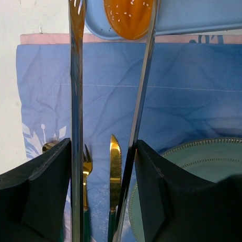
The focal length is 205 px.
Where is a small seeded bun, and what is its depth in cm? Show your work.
Location: (129, 12)
Opposite edges: (106, 15), (150, 15)
Size in the image = 150 − 106 = 44 px
Physical size ≈ 4.2 cm
Depth = focal length × physical size ÷ size in the image = 205 × 4.2 ÷ 44 = 19.6 cm
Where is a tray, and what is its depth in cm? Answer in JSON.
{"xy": [208, 12], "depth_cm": 20.2}
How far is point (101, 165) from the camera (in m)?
0.282
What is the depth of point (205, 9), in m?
0.202
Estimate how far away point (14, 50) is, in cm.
26.8
